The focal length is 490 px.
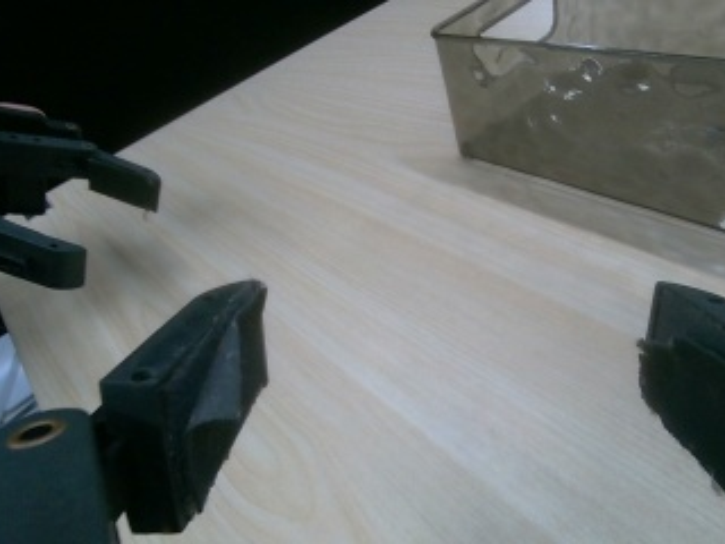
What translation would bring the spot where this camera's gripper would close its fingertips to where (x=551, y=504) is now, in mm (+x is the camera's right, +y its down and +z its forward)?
(41, 66, 41)

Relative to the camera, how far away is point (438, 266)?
0.245 meters

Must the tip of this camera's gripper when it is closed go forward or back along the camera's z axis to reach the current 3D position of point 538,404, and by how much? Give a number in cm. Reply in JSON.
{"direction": "forward", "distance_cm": 6.6}

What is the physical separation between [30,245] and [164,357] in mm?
196

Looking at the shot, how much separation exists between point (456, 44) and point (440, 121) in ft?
0.337

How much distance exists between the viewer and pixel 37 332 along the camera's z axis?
1.005 ft

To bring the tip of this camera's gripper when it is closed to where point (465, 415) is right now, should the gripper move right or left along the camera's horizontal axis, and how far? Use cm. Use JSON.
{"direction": "right", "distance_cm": 2.0}

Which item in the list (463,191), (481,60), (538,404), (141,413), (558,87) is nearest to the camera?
(141,413)

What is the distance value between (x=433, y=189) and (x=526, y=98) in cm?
7.7

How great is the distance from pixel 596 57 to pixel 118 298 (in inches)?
11.25

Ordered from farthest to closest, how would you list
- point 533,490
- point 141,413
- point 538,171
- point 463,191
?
point 463,191 → point 538,171 → point 533,490 → point 141,413

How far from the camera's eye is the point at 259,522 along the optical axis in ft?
0.591

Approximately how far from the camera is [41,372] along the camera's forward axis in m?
0.279

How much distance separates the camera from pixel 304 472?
188 millimetres

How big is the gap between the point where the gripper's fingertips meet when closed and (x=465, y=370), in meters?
0.094

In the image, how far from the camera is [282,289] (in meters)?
0.269

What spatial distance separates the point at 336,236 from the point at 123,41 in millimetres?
820

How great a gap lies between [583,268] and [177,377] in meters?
0.193

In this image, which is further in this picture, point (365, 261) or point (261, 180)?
point (261, 180)

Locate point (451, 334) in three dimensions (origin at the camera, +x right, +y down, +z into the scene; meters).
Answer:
(0.039, 0.027, 0.212)

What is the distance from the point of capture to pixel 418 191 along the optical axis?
11.60 inches

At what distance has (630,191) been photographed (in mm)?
223

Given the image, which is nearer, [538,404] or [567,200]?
[538,404]

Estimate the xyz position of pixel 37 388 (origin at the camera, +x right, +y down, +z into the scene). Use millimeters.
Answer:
(-168, 61, 269)

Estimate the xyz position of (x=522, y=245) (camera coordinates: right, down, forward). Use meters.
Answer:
(0.079, -0.013, 0.236)

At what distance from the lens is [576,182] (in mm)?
245

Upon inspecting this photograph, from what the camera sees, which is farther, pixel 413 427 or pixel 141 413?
pixel 413 427
